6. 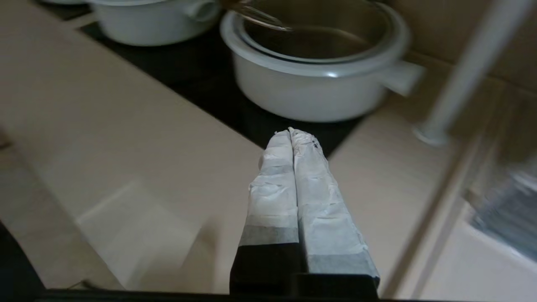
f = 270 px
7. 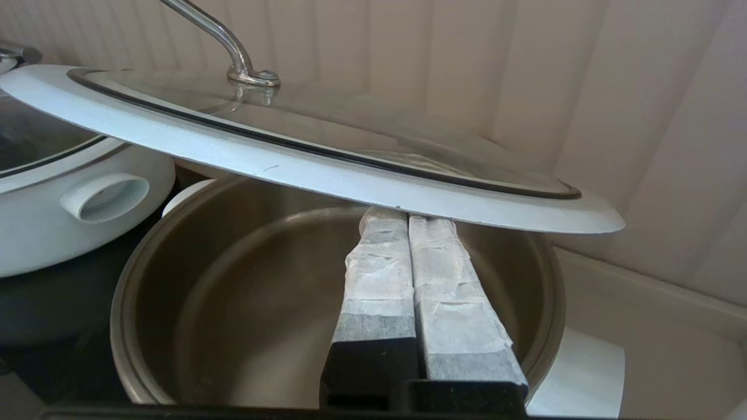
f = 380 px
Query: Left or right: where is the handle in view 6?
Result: right
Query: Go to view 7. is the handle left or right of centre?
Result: left
